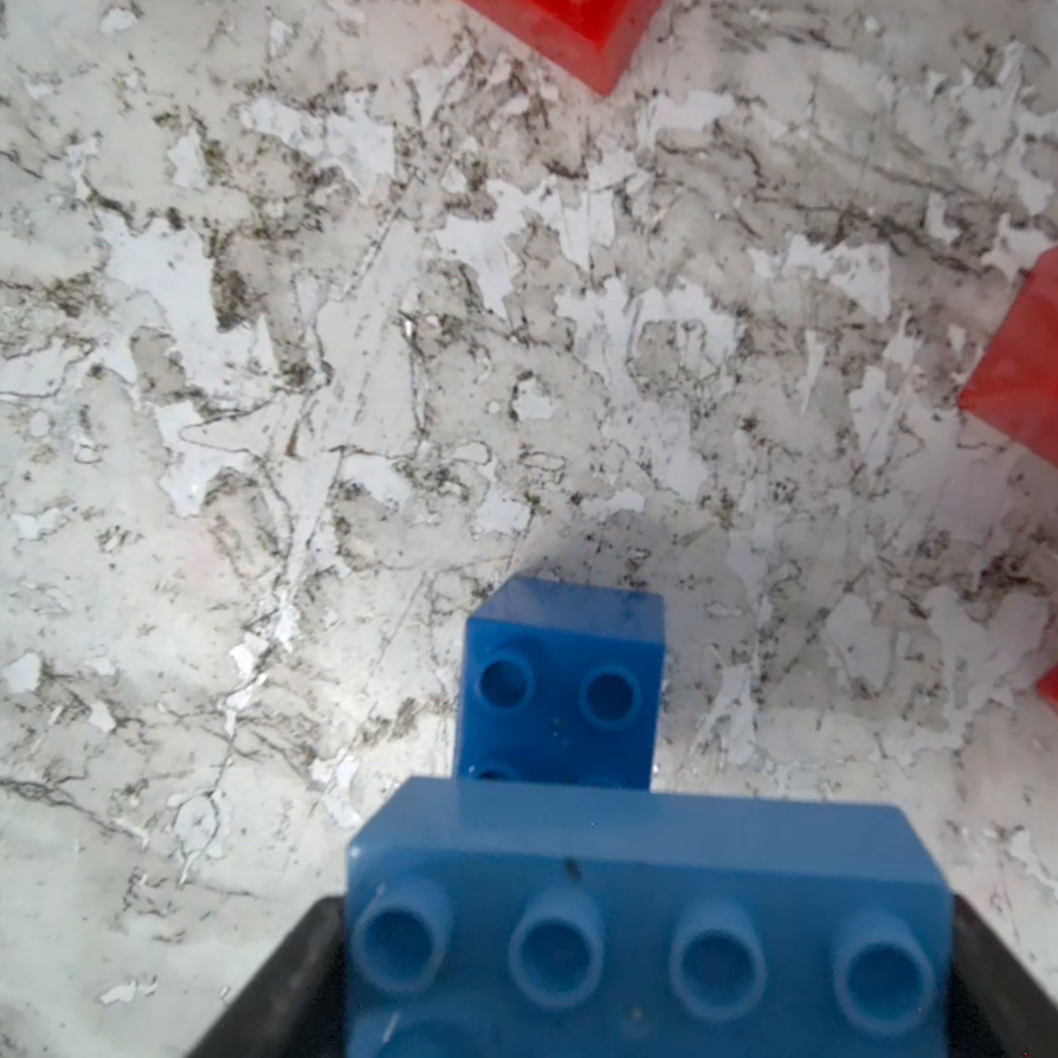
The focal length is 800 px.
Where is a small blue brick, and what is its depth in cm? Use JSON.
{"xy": [567, 645], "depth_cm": 11.5}
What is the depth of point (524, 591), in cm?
14.5
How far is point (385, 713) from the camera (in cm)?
16.4
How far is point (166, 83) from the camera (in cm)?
15.9
